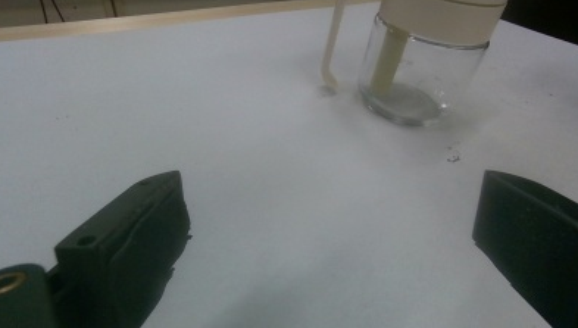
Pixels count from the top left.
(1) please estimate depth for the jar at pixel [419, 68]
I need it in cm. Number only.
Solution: 22.1
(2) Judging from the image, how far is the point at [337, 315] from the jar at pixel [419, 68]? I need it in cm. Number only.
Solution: 17.2
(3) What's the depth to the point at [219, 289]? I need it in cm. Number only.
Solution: 14.3
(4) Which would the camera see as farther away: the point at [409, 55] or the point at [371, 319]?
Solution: point at [409, 55]
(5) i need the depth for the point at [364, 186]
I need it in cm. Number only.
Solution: 20.0
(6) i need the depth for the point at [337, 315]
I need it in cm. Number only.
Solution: 13.9
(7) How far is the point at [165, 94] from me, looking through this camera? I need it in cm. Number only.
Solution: 25.0
